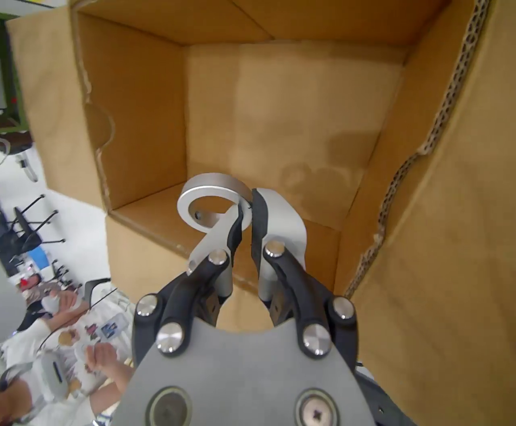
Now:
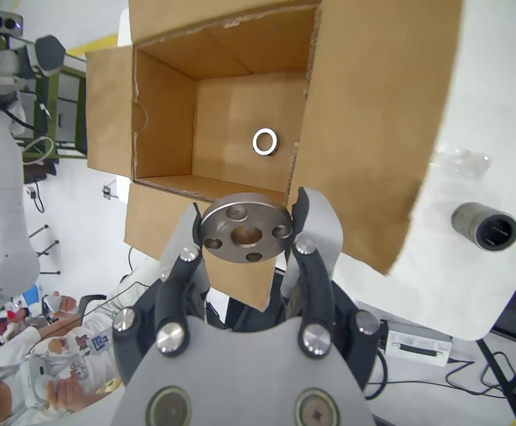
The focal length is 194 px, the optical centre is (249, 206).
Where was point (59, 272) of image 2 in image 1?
[64, 240]
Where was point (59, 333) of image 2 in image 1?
[68, 323]
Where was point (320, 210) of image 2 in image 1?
moved
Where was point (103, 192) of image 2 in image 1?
hidden
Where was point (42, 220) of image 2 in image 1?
[37, 189]
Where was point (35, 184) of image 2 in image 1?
[23, 153]
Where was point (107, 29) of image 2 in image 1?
out of view
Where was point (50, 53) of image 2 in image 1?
out of view
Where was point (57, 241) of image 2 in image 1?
[56, 211]
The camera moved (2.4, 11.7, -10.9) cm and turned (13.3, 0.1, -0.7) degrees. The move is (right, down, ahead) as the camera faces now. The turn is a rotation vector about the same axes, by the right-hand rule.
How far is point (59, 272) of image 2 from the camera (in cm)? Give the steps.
In image 1: (64, 240)
Lens distortion: too large to triangulate
Estimated depth ≈ 246.6 cm
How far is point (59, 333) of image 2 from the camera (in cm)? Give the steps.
In image 1: (68, 323)
Lens distortion: too large to triangulate
Estimated depth ≈ 69.8 cm
